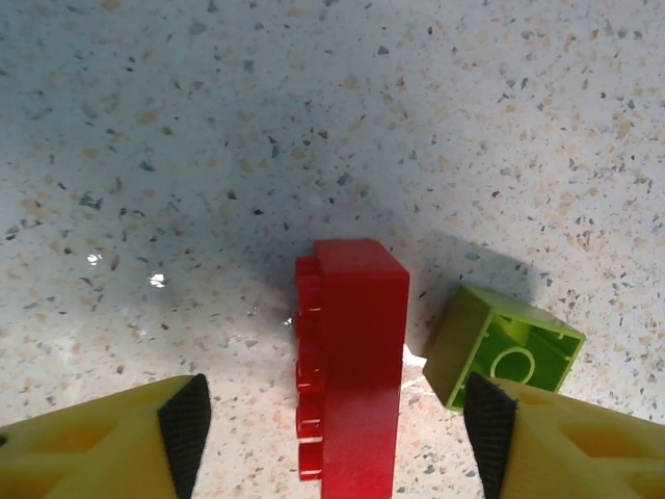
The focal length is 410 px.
The Euclidean distance from the gripper fingertips to the red brick @ x=348, y=364 is 0.8 centimetres.
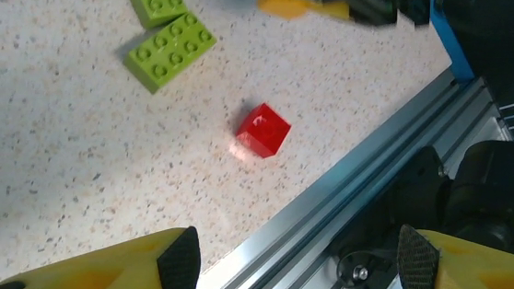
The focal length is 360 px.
The Euclidean distance from the gripper fingertips to the red lego @ x=263, y=130 is 19.5 centimetres.
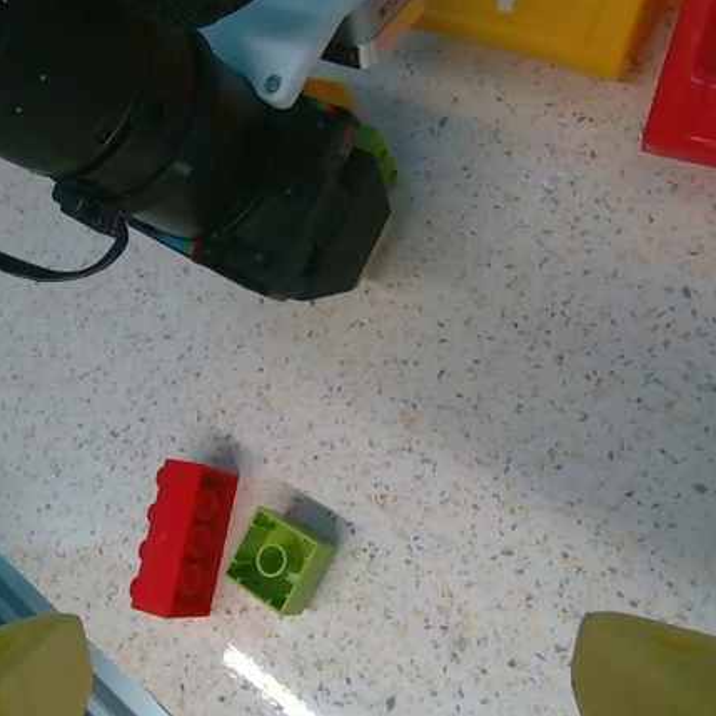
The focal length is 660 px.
The Euclidean distance from the gripper fingertips to the small green lego @ x=279, y=559 is 17.7 centimetres.
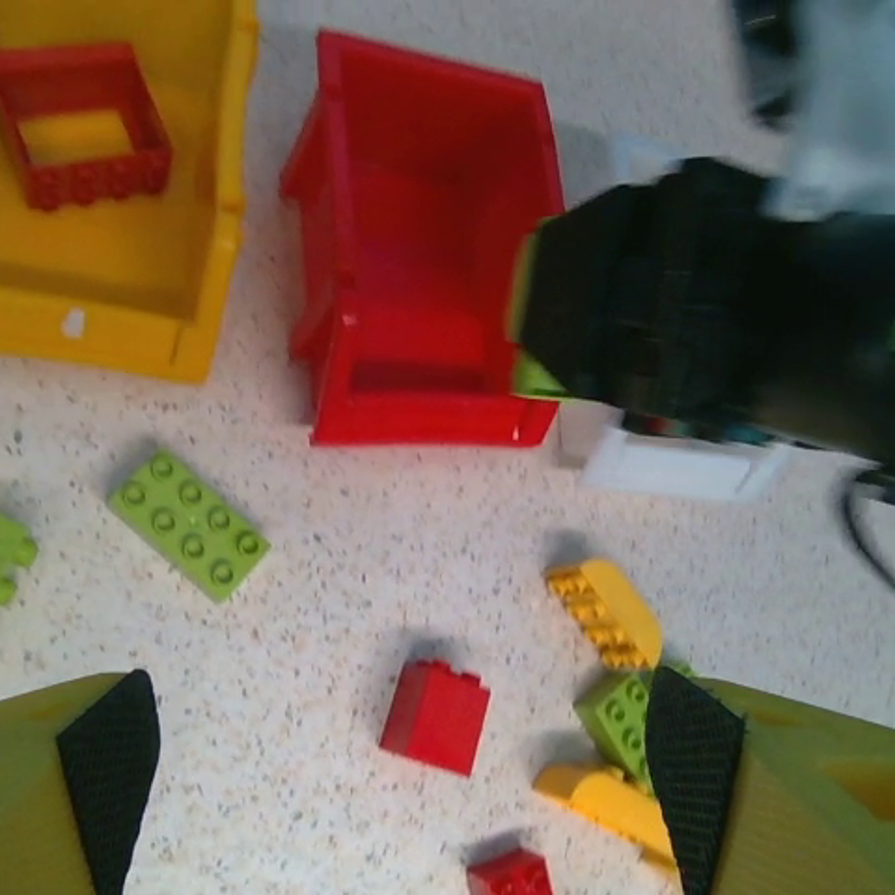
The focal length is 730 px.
The Euclidean distance from the gripper fingertips to the white bin @ x=674, y=463 is 32.3 centimetres.
